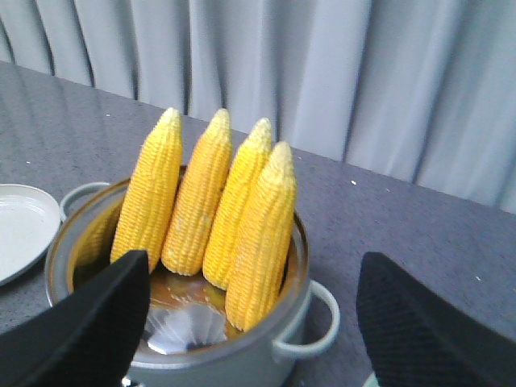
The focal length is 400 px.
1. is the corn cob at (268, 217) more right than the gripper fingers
Yes
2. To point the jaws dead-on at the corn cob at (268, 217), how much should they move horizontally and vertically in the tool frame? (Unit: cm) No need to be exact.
Right 1 centimeter, down 9 centimeters
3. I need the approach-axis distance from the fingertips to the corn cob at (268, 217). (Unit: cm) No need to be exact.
Roughly 22 centimeters
